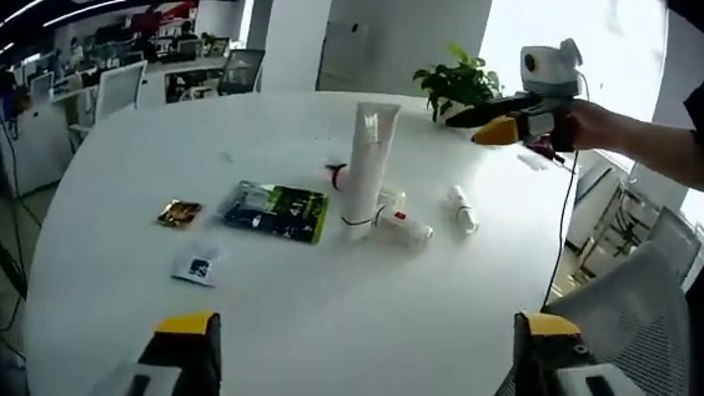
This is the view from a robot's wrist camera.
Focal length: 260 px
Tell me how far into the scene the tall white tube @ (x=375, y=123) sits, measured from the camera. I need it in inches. 11 inches
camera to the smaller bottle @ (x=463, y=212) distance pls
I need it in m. 0.45 meters
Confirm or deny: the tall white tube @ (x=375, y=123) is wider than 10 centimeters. No
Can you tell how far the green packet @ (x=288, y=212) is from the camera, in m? 0.37 meters
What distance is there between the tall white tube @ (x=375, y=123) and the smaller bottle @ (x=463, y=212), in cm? 26 centimeters
